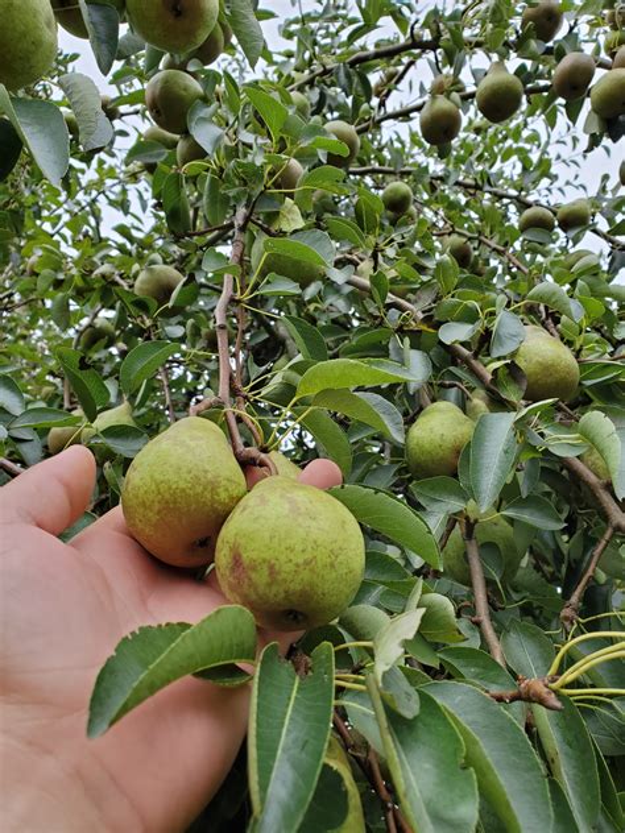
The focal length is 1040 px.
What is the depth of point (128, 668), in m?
0.357
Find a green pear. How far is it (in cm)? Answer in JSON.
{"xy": [290, 555], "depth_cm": 41.2}
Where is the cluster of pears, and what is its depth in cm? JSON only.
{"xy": [243, 527], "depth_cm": 42.4}
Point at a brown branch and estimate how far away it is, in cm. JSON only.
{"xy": [480, 592], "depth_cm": 58.5}
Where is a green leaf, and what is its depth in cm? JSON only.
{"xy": [169, 660], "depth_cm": 35.3}
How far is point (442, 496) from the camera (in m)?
0.592
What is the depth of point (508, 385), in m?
0.653
